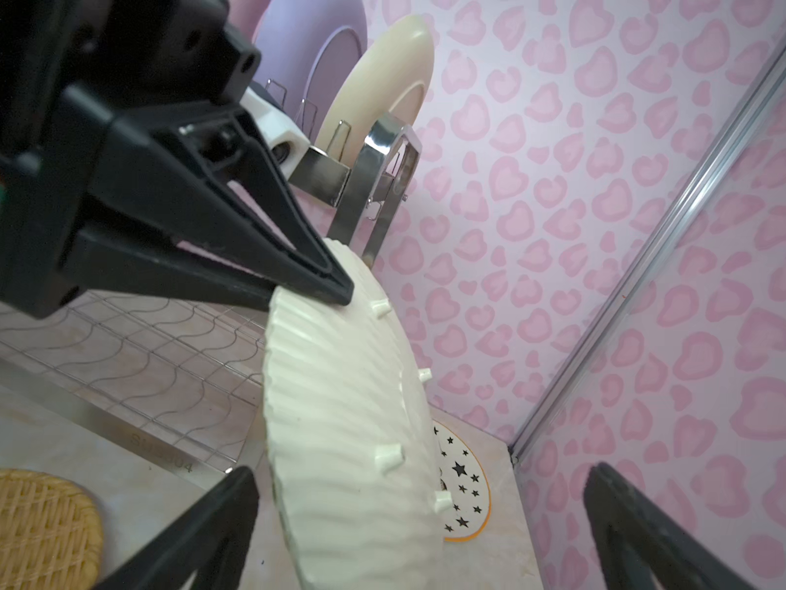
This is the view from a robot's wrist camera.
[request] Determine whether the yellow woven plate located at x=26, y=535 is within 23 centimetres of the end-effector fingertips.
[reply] no
